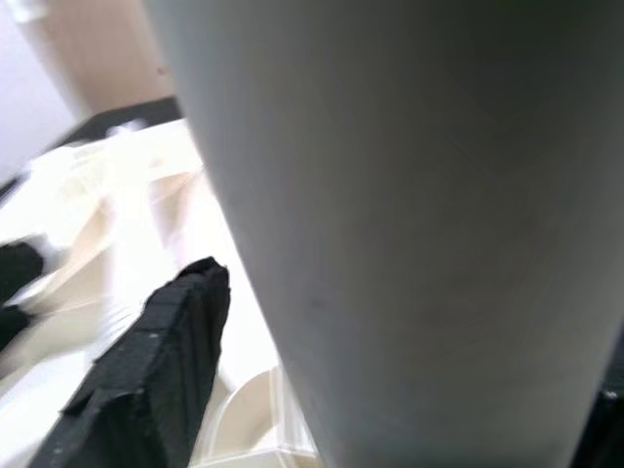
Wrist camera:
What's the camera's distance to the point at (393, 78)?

~1.5 in.

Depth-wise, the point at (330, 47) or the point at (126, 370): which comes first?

The point at (330, 47).

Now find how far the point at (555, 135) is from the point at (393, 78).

~0.7 in.

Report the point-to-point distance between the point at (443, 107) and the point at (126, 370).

~2.3 in.

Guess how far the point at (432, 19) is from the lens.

~1.4 in.

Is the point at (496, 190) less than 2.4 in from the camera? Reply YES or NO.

YES.

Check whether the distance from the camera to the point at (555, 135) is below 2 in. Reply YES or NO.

YES.

